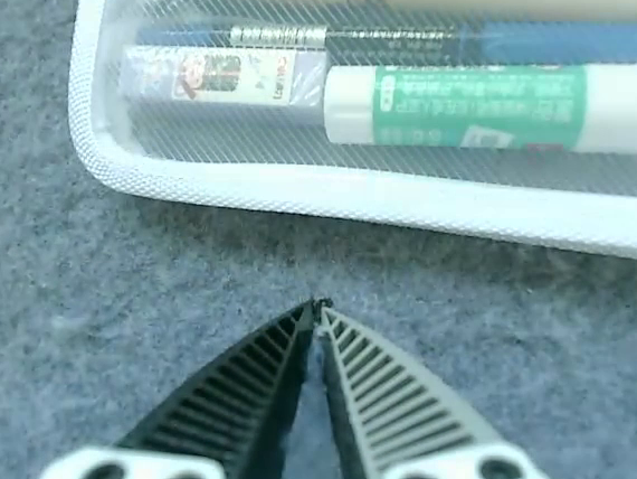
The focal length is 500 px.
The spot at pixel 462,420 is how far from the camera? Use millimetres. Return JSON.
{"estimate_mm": 87}
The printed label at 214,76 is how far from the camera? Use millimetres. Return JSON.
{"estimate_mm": 154}
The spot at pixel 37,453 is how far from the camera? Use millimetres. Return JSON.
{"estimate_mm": 159}
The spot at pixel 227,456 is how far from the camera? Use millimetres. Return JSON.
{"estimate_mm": 84}
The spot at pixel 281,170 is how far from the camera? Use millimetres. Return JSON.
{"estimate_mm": 134}
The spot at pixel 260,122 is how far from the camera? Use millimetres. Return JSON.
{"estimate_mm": 151}
